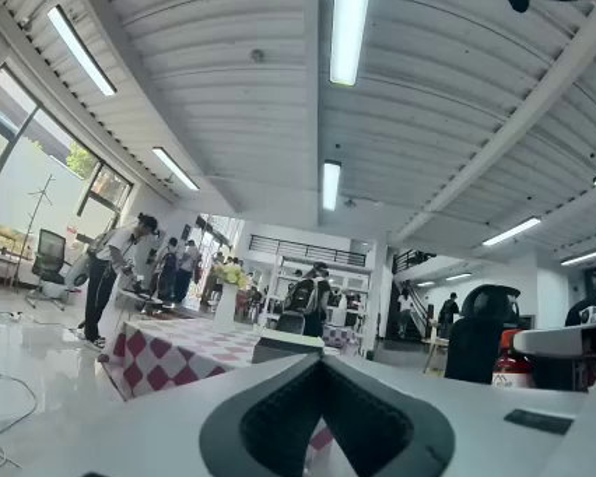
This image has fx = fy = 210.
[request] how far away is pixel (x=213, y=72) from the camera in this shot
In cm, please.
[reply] 182.0 centimetres
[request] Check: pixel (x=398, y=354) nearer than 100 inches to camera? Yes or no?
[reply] No
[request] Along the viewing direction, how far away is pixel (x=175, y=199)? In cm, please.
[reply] 462.4 centimetres
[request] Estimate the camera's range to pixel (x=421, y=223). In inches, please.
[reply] 137.4 inches
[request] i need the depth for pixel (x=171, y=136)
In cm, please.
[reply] 262.0 centimetres
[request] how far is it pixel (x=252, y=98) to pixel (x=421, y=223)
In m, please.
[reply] 3.365 metres
